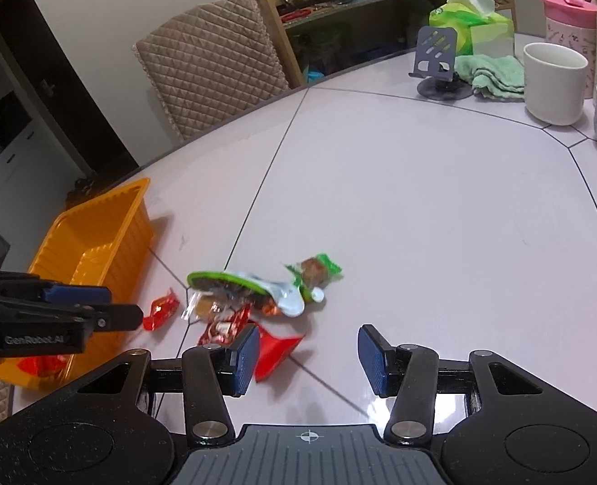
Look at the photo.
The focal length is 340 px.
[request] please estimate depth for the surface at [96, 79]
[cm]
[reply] 108.0 centimetres or so.
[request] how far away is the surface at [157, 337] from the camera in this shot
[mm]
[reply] I'd say 305 millimetres.
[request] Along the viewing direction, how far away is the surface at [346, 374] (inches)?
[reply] About 8.8 inches from the camera.
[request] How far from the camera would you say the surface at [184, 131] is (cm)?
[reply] Depth: 110.1 centimetres.
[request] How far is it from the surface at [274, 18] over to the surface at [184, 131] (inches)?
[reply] ~20.0 inches
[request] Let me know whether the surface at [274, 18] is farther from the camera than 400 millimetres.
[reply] Yep.
